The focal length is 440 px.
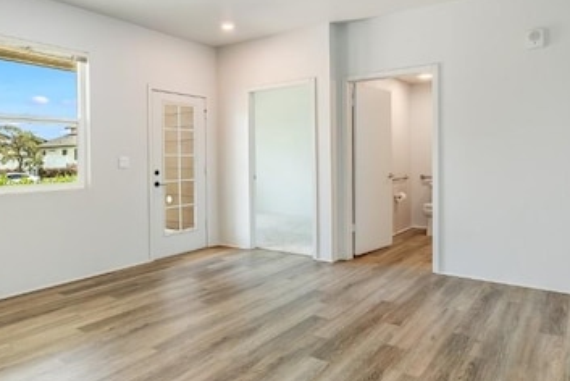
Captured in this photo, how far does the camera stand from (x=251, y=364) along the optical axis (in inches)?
106

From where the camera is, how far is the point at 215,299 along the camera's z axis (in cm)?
383

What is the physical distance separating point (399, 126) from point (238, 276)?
407 centimetres

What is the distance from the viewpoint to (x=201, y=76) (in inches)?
225

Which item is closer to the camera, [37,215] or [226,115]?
[37,215]

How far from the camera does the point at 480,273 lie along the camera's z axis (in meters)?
4.60

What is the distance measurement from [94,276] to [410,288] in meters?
3.14

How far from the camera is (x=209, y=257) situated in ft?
17.7

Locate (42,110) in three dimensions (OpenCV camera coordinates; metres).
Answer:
(-2.37, -0.78, 3.98)

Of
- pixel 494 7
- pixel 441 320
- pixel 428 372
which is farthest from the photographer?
pixel 494 7

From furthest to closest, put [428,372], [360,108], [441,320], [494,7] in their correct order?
[360,108] > [494,7] > [441,320] > [428,372]

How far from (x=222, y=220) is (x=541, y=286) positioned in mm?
3707

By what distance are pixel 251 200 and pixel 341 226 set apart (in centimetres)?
126

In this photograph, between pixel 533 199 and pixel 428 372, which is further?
pixel 533 199

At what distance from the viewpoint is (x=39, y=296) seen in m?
3.84

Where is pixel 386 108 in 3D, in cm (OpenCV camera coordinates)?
(133, -111, 594)

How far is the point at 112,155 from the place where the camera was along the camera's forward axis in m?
4.59

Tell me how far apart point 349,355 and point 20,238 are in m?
3.06

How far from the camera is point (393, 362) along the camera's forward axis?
2.78m

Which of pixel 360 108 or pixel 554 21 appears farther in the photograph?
pixel 360 108

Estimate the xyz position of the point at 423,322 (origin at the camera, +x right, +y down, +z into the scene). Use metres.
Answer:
(1.00, 0.95, 3.45)

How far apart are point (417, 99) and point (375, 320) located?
500 cm

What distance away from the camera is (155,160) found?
16.8ft
